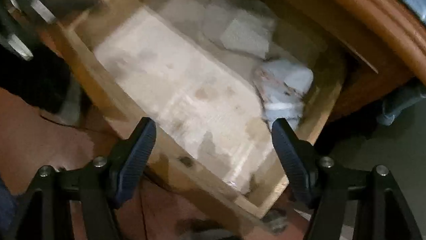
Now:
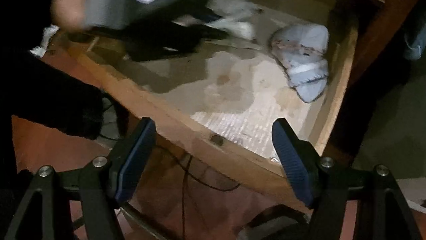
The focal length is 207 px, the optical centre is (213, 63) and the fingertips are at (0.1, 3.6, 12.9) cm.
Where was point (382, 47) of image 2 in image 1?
[358, 107]
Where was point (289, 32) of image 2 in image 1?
[276, 66]
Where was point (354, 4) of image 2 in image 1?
[345, 58]
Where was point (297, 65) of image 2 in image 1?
[275, 101]
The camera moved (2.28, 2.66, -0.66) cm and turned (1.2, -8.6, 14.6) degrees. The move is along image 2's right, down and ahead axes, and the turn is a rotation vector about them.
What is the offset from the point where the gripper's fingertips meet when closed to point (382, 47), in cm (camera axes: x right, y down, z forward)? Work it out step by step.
Same point in image 1: (358, 107)
Lens distortion: too large to triangulate
Estimated depth ≈ 19.4 cm
Right of the camera ≈ 21.1 cm
Down from the camera ≈ -2.0 cm
From the fingertips = (right, down, depth) − fingertips = (21.1, -2.0, 19.4) − (0.1, 3.6, 12.9) = (21.0, -5.6, 6.5) cm
Between the fingers? no
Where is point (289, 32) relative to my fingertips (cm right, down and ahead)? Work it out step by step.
Same point in image 1: (276, 66)
Lens distortion: too large to triangulate
Estimated depth ≈ 28.0 cm
Right of the camera ≈ 10.9 cm
Down from the camera ≈ -4.5 cm
From the fingertips = (right, down, depth) − fingertips = (10.9, -4.5, 28.0) − (0.1, 3.6, 12.9) = (10.8, -8.1, 15.1) cm
Between the fingers? no
